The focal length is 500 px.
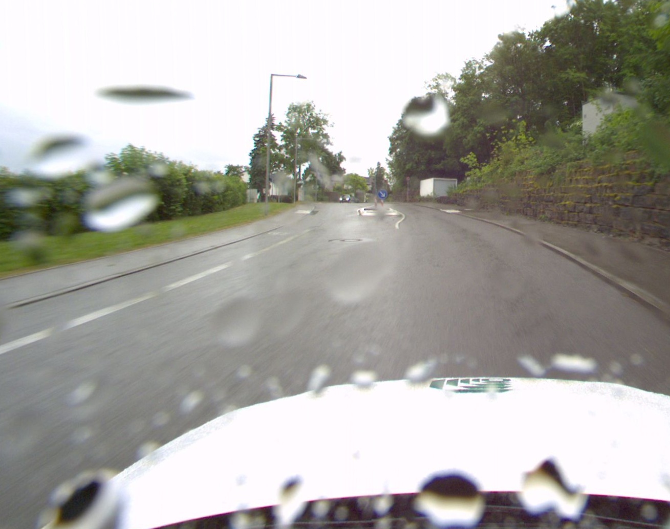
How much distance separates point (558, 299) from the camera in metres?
6.66

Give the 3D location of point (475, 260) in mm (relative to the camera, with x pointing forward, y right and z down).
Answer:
(10959, 3206, -53)

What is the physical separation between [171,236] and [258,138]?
61559mm

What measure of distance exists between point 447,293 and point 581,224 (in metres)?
12.0

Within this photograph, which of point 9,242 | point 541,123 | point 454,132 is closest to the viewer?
point 9,242

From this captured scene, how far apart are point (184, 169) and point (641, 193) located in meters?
25.4

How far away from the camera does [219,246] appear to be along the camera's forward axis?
1571 centimetres

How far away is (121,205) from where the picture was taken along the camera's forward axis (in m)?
24.9

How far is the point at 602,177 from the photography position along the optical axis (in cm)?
1577

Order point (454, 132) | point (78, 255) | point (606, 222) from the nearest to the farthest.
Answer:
point (78, 255), point (606, 222), point (454, 132)

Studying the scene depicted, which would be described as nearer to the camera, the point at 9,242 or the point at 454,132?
the point at 9,242

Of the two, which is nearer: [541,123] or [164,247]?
[164,247]

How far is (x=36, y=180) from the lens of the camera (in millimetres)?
19774

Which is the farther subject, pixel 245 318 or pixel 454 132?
pixel 454 132

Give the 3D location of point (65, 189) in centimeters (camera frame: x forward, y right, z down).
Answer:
(2072, -922, -286)

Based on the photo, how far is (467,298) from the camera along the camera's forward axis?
280 inches

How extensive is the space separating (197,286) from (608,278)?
6.96 meters

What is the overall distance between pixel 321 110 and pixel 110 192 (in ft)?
171

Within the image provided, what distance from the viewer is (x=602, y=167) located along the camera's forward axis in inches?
631

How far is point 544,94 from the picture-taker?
4530cm

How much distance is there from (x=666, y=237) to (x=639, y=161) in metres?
3.50

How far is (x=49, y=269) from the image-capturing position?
11271 millimetres

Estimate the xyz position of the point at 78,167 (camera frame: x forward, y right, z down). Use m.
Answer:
(22.10, -9.45, -3.90)
